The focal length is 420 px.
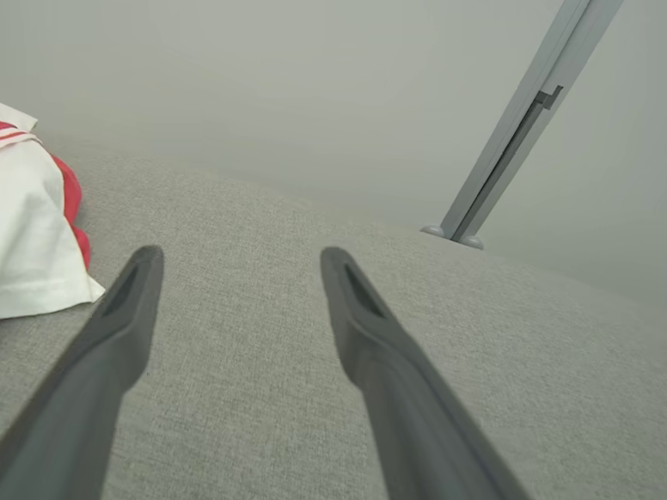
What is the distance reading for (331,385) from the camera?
9.38 inches

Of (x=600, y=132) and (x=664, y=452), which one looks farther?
(x=600, y=132)

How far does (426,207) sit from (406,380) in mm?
697

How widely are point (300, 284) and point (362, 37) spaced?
17.99 inches

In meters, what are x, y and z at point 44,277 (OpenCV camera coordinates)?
(-0.158, 0.016, 0.207)

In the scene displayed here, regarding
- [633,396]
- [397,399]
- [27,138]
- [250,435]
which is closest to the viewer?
[397,399]

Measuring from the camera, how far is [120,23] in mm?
599

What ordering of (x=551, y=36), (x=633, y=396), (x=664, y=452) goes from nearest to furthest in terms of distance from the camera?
1. (x=664, y=452)
2. (x=633, y=396)
3. (x=551, y=36)

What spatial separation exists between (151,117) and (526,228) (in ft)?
2.18

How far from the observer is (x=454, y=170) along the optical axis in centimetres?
71.3

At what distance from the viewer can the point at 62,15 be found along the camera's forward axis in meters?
0.59

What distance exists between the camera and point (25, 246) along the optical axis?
197mm

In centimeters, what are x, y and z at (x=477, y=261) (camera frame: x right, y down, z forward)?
(13.3, 1.1, 42.8)

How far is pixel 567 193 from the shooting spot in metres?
0.73

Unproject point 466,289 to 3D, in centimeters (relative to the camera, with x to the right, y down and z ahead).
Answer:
(10.6, 3.3, 37.0)

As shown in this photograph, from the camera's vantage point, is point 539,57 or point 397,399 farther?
point 539,57

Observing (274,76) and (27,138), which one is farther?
(274,76)

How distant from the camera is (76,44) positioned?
61.7 centimetres

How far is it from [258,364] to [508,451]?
0.14m

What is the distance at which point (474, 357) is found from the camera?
0.30 meters

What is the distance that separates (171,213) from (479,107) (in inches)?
20.13

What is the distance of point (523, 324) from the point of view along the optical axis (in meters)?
0.35

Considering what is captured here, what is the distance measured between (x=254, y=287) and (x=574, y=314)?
11.10 inches
